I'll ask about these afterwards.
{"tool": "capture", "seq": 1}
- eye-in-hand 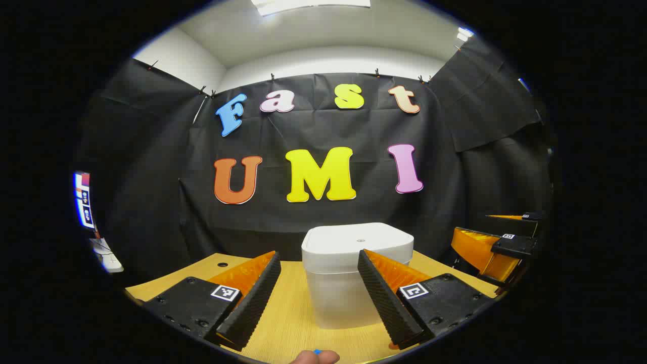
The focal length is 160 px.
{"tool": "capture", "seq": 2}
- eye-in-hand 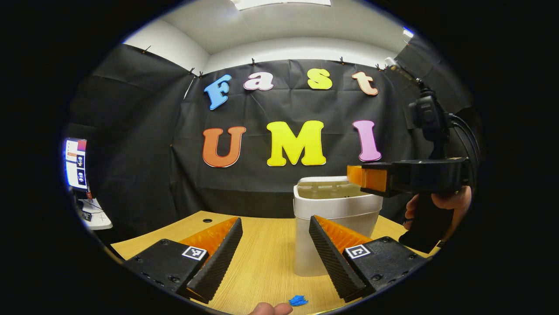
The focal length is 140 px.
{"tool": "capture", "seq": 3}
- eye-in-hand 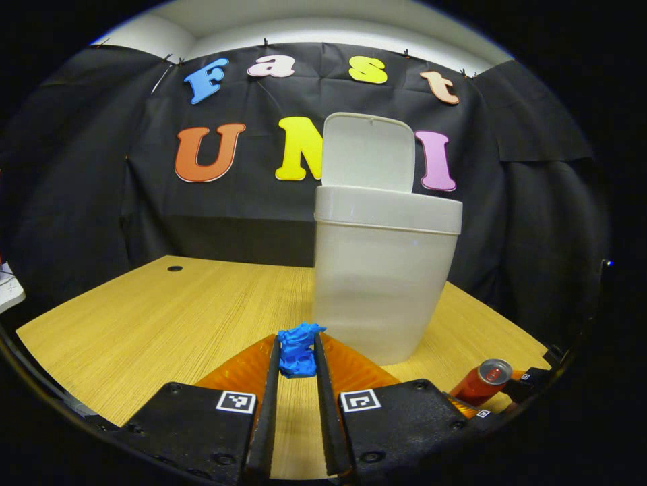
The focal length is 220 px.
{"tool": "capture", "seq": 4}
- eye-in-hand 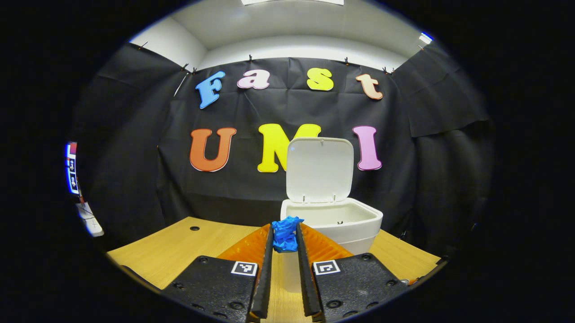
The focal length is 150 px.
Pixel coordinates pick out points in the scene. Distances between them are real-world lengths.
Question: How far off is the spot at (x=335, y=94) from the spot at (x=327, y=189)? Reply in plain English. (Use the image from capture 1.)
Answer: Estimated: 72.9 centimeters.

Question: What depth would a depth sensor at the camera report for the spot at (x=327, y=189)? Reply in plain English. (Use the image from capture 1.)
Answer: I'd estimate 83.4 centimeters.

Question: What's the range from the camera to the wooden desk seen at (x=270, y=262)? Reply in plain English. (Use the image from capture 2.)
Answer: It's 32.9 centimeters away.

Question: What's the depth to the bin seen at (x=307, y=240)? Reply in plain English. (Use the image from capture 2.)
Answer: Approximately 22.9 centimeters.

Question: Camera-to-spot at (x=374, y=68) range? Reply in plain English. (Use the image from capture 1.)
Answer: 98.8 centimeters.

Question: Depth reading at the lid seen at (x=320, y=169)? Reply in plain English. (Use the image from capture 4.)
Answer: It's about 39.5 centimeters away.

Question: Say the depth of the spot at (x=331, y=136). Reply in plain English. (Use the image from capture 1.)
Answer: I'd say 88.4 centimeters.

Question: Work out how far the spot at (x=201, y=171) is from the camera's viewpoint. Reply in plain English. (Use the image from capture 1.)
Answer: Maybe 78.8 centimeters.

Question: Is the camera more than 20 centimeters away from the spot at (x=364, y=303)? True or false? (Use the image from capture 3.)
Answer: True.

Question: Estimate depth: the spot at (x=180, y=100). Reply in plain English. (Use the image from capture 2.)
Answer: About 84.7 centimeters.

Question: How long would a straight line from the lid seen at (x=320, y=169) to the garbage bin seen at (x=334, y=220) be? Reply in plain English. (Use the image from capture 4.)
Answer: roughly 18.3 centimeters

